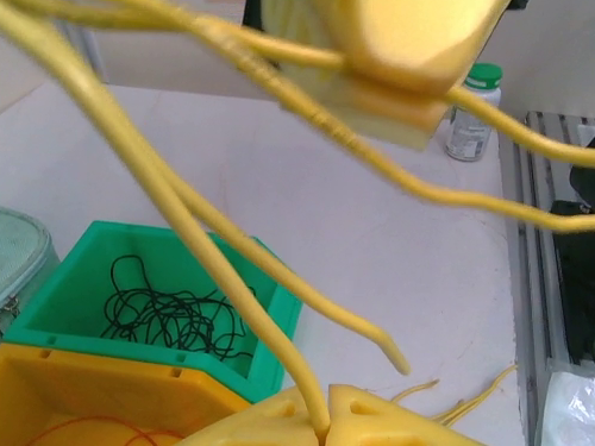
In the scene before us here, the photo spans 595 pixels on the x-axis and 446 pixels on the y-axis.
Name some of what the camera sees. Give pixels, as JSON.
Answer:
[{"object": "green bin", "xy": [254, 276]}, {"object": "small bottle", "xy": [476, 130]}]

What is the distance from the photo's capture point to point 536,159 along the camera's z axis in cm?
57.8

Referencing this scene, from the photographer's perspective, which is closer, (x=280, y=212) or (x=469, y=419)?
(x=469, y=419)

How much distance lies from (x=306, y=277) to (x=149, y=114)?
387mm

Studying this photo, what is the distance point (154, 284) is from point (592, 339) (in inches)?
14.76

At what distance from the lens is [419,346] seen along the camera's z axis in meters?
0.381

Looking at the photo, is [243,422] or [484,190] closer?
[243,422]

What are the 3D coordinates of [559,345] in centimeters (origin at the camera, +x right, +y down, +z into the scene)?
(22.0, 10.3, 37.8)

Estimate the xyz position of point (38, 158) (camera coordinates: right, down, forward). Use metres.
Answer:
(-0.329, -0.082, 0.608)

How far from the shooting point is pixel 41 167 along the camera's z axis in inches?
23.38

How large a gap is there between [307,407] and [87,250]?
0.339m

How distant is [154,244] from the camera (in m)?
0.386

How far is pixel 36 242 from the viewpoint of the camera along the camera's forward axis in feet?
1.184

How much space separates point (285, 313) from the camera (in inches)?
14.38

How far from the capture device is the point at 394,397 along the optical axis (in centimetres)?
34.8

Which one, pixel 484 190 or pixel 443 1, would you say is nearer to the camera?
pixel 443 1

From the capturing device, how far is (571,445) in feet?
1.014

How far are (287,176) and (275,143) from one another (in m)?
0.077
